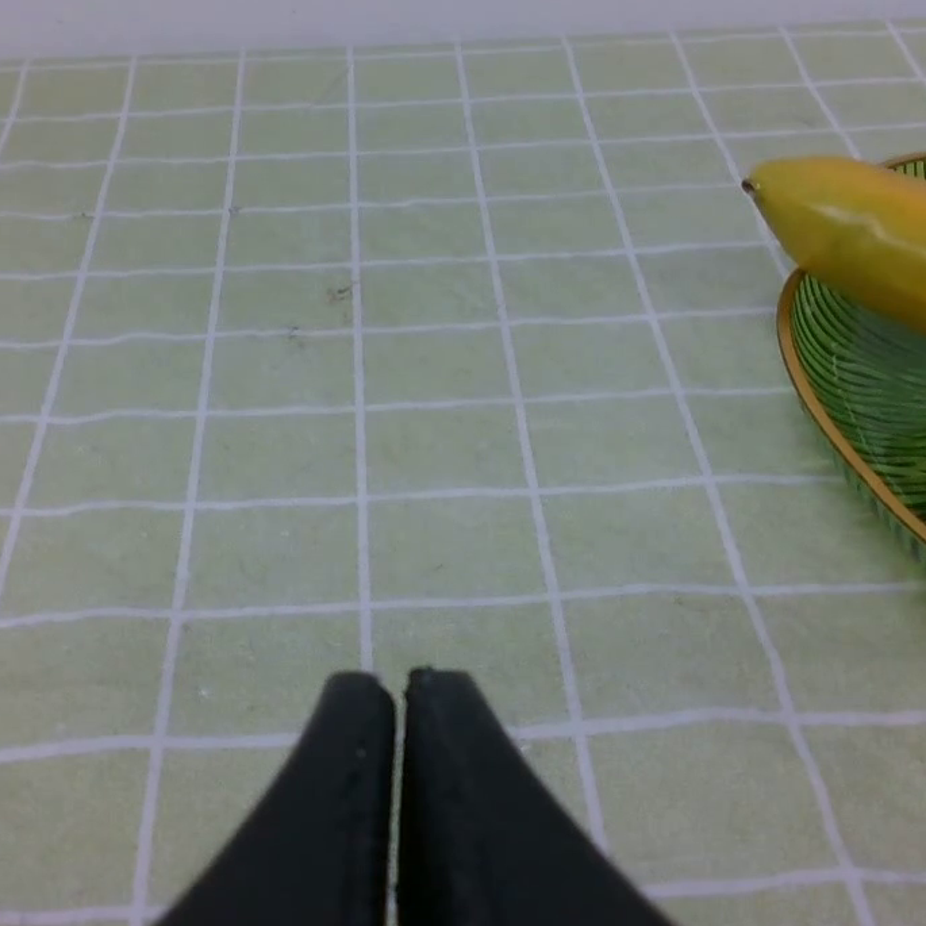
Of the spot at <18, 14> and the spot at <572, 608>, the spot at <572, 608> is lower.
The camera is 230 millimeters above the table.
